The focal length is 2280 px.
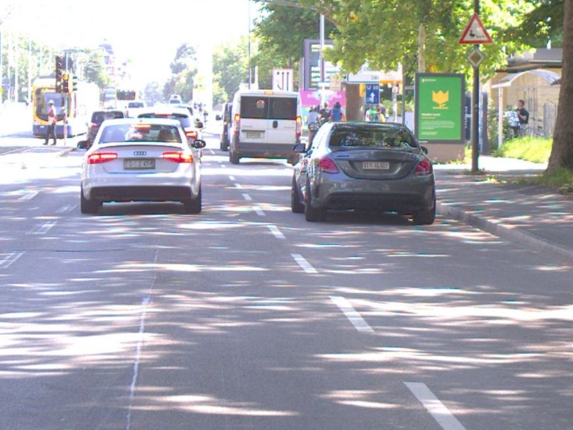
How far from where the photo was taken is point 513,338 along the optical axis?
16.2m

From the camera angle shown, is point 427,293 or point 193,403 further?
point 427,293

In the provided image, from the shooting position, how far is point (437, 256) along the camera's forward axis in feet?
84.4

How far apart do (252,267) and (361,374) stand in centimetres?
949

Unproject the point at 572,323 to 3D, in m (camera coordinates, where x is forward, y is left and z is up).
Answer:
(17.41, -2.16, -0.82)

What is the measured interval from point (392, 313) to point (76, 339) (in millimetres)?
3417

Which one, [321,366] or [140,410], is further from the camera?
[321,366]

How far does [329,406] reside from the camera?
12.0 m

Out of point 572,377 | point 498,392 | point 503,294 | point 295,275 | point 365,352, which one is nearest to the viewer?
point 498,392

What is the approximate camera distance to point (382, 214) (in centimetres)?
3198

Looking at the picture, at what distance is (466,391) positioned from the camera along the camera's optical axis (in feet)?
42.3

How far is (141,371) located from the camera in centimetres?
1338

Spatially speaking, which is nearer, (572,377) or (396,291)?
(572,377)

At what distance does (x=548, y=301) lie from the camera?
766 inches

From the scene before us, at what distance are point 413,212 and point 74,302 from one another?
46.1ft

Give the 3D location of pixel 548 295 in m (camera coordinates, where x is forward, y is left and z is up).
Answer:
(20.44, -2.33, -0.70)

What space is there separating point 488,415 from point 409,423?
63 cm

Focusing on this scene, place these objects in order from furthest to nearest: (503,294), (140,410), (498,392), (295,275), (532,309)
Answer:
(295,275) > (503,294) > (532,309) > (498,392) > (140,410)

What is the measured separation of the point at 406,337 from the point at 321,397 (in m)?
3.60

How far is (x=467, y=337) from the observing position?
638 inches

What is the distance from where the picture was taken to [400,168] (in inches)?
1224

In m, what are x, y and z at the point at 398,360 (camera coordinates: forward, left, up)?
(14.36, -0.70, -0.90)

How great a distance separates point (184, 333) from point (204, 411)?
4008 millimetres
